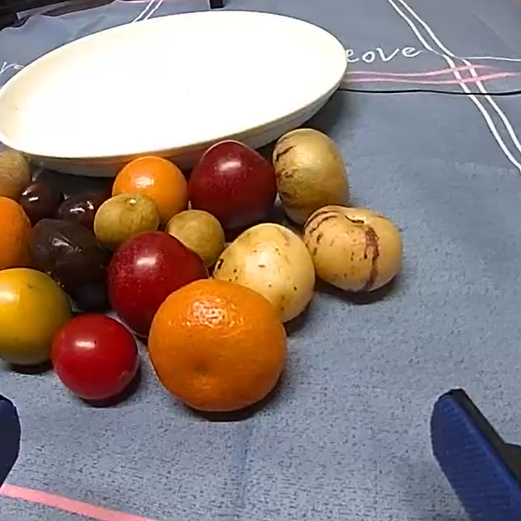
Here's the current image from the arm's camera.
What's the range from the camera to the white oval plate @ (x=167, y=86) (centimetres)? 37.2 cm from the camera.
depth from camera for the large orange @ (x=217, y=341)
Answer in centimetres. Looks like 14.7 cm.
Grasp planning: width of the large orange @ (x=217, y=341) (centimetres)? 4.3 cm or so.
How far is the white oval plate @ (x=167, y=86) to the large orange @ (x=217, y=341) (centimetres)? roughly 27.7 cm
